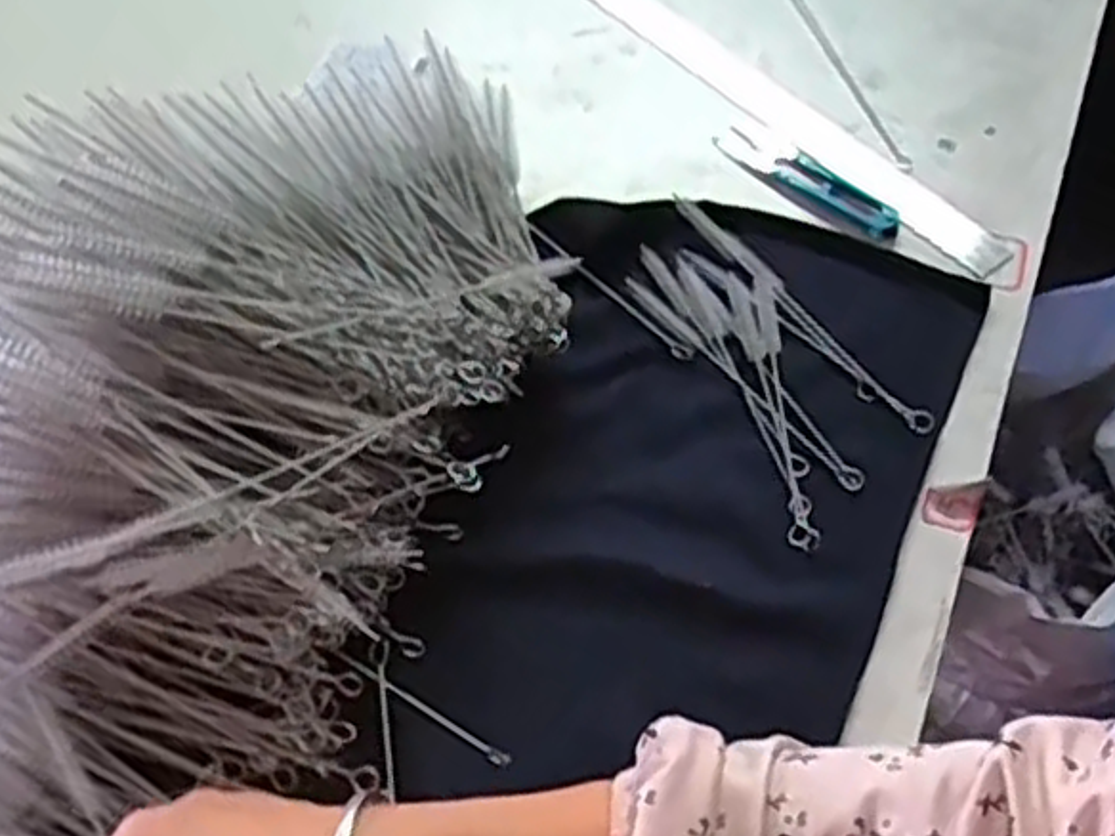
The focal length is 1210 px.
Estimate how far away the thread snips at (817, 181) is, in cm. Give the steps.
Edges: (724, 131), (896, 241)
Actual span ≈ 11.2 cm
Span in pixels = √((896 - 724)² + (241 - 131)²) = 204 px
Distance = focal length × actual span / span in pixels = 1210 × 11.2 / 204 = 66.4 cm
